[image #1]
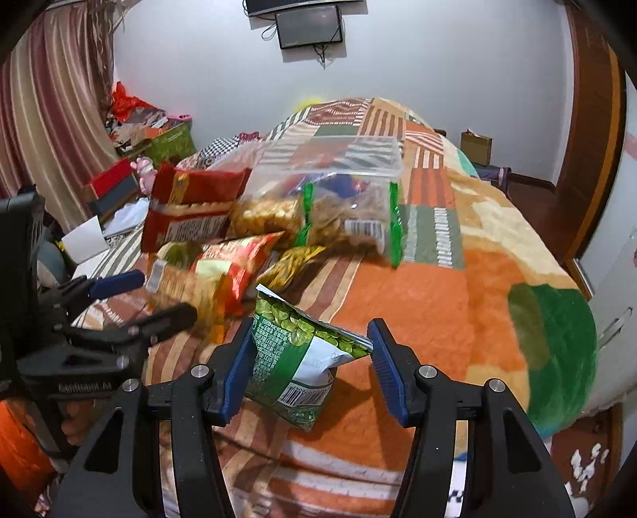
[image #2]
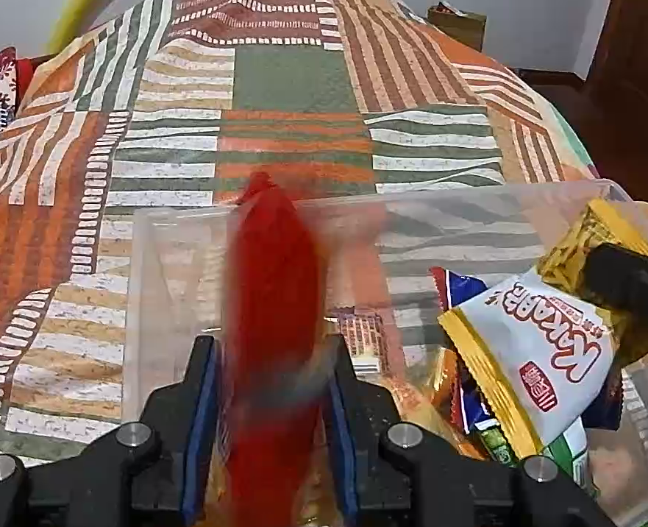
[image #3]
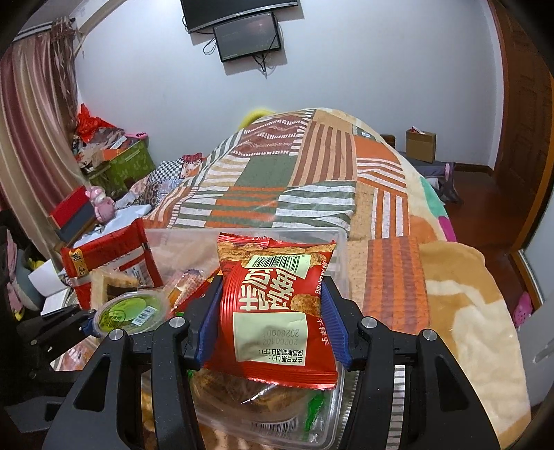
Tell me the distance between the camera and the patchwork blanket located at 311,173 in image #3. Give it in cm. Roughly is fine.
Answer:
38cm
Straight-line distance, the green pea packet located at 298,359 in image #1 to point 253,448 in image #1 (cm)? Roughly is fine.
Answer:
9cm
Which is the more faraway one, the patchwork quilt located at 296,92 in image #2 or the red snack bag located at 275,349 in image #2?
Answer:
the patchwork quilt
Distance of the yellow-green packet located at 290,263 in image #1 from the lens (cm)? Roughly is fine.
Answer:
19cm
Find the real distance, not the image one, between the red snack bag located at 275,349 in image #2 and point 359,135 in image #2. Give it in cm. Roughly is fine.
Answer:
28cm
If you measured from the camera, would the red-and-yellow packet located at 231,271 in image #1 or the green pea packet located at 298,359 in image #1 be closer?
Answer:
the green pea packet
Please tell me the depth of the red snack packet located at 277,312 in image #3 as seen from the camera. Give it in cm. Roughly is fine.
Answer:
9cm
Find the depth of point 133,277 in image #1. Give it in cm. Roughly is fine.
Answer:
18cm
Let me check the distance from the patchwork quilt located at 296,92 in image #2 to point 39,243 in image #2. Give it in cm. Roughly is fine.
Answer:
25cm
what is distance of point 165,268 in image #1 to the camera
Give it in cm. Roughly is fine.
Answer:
18cm
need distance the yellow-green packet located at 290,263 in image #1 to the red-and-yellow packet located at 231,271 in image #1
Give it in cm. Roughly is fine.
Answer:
5cm
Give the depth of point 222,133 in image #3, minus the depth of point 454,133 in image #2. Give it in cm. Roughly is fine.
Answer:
107cm
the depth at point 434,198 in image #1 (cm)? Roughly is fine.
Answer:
30cm
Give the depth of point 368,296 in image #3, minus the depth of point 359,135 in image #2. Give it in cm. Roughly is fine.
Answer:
-16cm
